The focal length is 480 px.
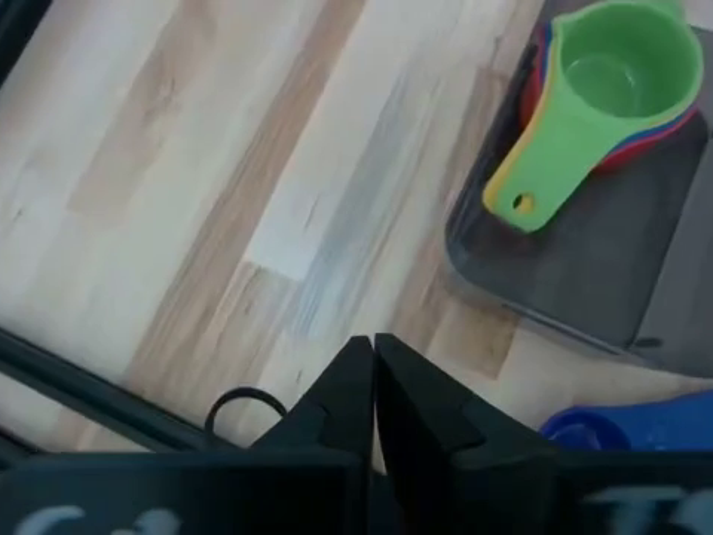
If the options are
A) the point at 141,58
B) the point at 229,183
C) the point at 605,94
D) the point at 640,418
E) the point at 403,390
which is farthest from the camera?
the point at 141,58

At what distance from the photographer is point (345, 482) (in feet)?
0.115

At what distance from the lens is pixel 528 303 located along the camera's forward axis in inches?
11.75

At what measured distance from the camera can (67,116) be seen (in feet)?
1.092

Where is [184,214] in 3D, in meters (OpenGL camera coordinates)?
(-0.115, 0.035, -0.316)

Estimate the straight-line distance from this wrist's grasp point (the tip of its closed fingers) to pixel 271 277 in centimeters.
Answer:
20.6

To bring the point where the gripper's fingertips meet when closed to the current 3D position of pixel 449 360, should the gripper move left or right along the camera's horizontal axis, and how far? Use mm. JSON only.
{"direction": "right", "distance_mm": 52}

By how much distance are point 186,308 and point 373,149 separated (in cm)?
16.1

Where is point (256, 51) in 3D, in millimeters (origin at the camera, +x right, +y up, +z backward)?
(-72, 154, -340)

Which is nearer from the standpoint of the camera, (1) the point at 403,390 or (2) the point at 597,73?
(1) the point at 403,390

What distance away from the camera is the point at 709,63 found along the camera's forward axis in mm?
329

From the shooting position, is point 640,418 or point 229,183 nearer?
point 640,418

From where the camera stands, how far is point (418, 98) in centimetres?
32.9

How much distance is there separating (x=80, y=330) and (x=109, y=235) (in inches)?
2.57

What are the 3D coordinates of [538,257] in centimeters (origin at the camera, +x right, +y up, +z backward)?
(11.2, 0.6, -30.4)

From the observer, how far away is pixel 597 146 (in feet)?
0.814

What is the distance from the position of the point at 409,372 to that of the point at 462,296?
0.735 ft

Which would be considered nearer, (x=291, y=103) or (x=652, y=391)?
(x=652, y=391)

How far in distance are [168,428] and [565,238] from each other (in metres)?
0.267

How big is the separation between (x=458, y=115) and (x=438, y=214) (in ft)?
0.232

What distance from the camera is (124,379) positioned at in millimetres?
295

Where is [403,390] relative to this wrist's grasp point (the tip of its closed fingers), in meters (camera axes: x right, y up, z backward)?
(0.004, 0.000, 0.032)

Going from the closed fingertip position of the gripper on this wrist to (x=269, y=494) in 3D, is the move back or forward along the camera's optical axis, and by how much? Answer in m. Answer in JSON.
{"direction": "back", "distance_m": 0.075}

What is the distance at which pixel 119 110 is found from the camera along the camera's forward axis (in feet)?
1.093

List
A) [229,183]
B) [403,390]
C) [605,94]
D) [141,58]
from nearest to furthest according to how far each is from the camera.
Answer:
[403,390] < [605,94] < [229,183] < [141,58]

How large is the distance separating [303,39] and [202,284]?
187mm

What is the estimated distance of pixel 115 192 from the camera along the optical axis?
0.321 meters
